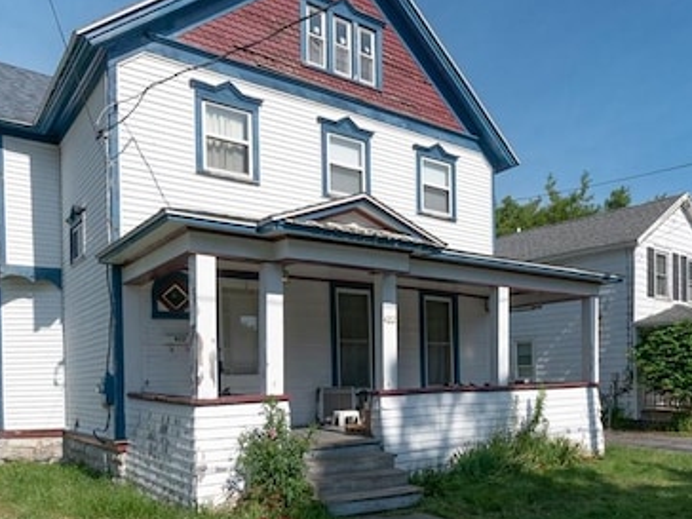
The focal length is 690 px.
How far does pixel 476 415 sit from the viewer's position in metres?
11.3

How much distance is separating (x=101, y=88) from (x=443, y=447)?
7872mm

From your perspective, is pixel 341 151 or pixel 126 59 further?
pixel 341 151

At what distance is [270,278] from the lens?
9.37m

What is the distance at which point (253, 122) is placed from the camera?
12.0 m

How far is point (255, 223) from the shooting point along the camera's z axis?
9241mm

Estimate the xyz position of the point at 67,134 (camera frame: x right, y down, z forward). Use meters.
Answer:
(-5.26, -2.38, 13.18)

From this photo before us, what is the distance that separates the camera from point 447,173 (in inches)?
595

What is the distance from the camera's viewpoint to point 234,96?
38.3ft

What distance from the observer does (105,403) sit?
10.9 meters

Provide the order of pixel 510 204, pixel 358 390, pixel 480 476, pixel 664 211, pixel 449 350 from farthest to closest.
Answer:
pixel 510 204
pixel 664 211
pixel 449 350
pixel 358 390
pixel 480 476

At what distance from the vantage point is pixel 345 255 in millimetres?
10032

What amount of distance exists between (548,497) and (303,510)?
3473 mm

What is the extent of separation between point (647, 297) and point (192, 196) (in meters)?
15.1

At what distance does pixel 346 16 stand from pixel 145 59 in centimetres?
450

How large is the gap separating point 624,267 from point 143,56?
15.4m

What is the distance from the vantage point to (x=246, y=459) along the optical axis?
840 cm

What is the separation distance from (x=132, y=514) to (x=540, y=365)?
16.1m

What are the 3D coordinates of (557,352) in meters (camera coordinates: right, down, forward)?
(6.57, 2.87, 21.30)

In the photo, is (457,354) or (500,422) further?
(457,354)

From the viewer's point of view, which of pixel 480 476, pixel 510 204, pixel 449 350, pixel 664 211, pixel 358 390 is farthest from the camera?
pixel 510 204

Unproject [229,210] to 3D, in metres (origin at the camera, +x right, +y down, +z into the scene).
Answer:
(-1.92, -0.82, 11.46)
